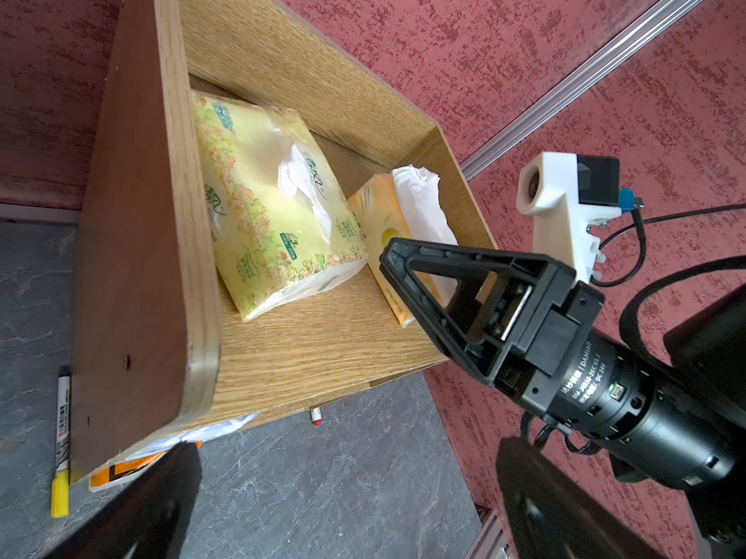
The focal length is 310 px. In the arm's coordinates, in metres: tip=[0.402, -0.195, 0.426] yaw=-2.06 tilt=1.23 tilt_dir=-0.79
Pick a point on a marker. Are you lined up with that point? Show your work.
Marker: at (62, 441)
Going straight down, the gripper lands at: (111, 512)
Error right in the image ≈ -0.070 m
Error up in the image ≈ 0.057 m
Image right, in the arm's axes = (cos(yaw), sin(yaw)) = (cos(-2.06), sin(-2.06)) = (-0.470, -0.883)
Image up, in the arm's axes = (-sin(yaw), cos(yaw)) = (0.883, -0.470)
Move = error right × image right + error up × image up = -0.070 × (-0.470, -0.883) + 0.057 × (0.883, -0.470) = (0.083, 0.035) m
Target = tip + move = (0.402, -0.195) + (0.083, 0.035) = (0.485, -0.160) m
Distance to move = √(0.083² + 0.035²) = 0.090 m
Lined up (within 0.02 m)? 0.090 ≥ 0.02, so no
